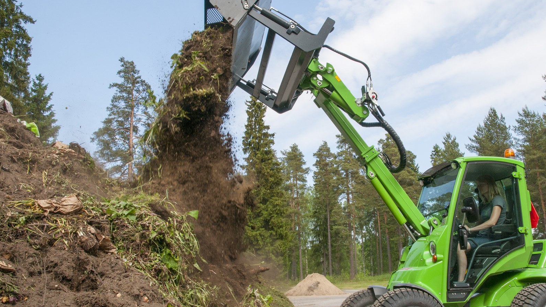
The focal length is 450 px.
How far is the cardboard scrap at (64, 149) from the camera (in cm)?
563.3
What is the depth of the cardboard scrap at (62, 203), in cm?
377.5
